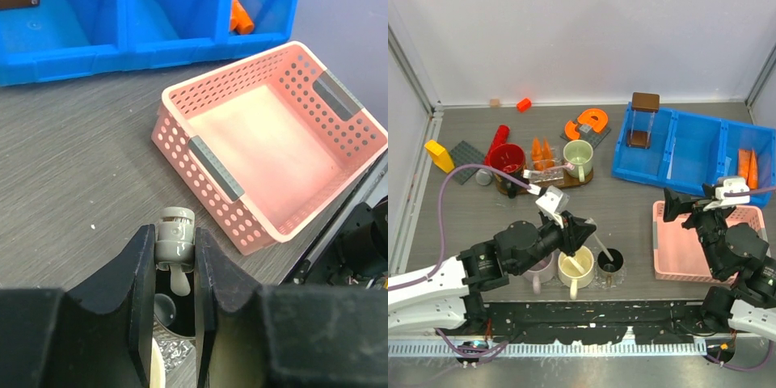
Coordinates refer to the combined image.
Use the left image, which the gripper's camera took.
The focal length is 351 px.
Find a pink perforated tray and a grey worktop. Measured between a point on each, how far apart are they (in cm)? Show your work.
Pink perforated tray: at (244, 220), depth ≈ 37.9 cm
Grey worktop: at (38, 186), depth ≈ 37.1 cm
Gap in the image plane ≈ 22.4 cm
Depth gap = 37.9 - 37.1 = 0.8 cm
Total distance = √(gap in the image plane² + depth gap²) = √(22.4² + 0.8²) = 22.4 cm
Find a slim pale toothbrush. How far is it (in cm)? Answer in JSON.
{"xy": [177, 233], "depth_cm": 13.0}
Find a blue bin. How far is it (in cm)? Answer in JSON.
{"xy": [78, 64], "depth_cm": 41.2}
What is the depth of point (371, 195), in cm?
55.9
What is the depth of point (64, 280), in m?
0.337
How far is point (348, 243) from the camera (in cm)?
45.0
